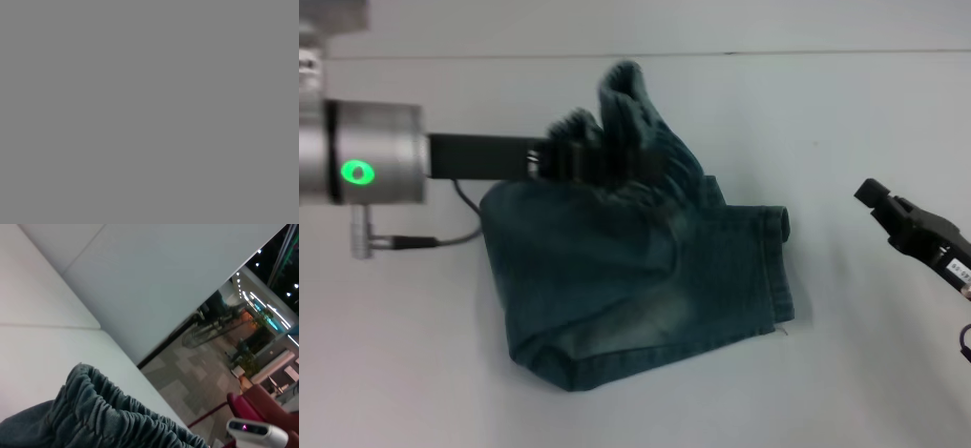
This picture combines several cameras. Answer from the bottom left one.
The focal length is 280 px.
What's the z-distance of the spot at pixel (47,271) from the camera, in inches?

The spot at pixel (47,271) sits about 34.5in away.

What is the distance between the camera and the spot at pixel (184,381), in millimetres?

The camera is 3277mm from the spot at pixel (184,381).

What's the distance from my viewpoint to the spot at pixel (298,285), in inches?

It's about 204.2in away.

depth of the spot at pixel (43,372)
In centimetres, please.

Somewhere near 49.6cm.

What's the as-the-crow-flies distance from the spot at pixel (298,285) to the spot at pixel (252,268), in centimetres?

Looks like 101.9cm.

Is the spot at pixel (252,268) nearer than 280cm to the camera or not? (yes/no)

no

